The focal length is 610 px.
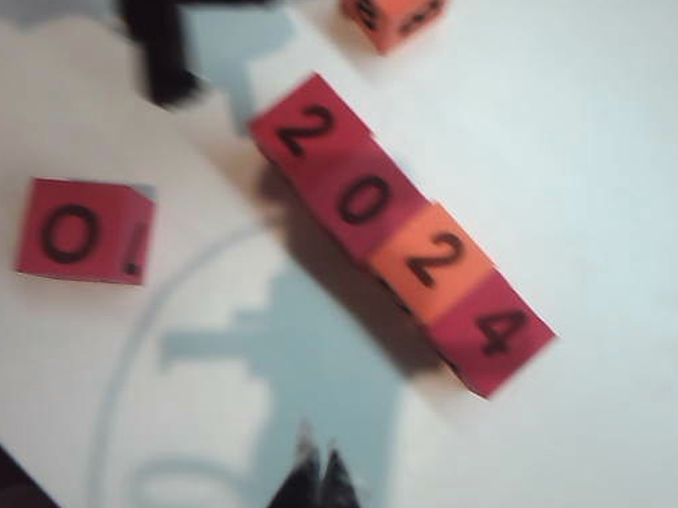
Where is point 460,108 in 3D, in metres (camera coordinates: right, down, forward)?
(0.079, -0.095, 0.392)

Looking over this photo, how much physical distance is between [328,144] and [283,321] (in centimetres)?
11.2

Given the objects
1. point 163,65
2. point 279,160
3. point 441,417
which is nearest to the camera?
point 163,65

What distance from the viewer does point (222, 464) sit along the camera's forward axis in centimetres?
36.4

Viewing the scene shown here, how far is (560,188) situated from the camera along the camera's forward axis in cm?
38.5

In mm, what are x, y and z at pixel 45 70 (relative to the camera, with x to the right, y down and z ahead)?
(-184, -115, 394)

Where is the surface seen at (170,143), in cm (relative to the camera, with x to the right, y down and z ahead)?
(-10.5, -7.0, 38.8)

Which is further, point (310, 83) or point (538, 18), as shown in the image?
point (538, 18)

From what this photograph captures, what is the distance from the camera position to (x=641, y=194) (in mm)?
385

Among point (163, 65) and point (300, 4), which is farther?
point (300, 4)

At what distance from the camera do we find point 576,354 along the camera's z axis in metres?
0.373

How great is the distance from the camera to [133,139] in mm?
388

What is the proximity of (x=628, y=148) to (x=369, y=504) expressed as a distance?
27.6 centimetres

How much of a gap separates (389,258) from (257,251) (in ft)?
0.303

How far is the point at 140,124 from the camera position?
389mm

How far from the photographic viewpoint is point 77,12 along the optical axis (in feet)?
1.308

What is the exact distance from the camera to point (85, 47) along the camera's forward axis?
1.298ft

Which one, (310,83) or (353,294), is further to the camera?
(353,294)

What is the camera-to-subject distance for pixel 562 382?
371 mm

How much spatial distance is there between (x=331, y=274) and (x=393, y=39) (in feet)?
0.502

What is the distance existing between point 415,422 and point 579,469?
0.335ft

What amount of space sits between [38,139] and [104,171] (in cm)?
4.5

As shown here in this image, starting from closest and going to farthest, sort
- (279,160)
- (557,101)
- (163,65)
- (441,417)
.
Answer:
(163,65) < (279,160) < (441,417) < (557,101)
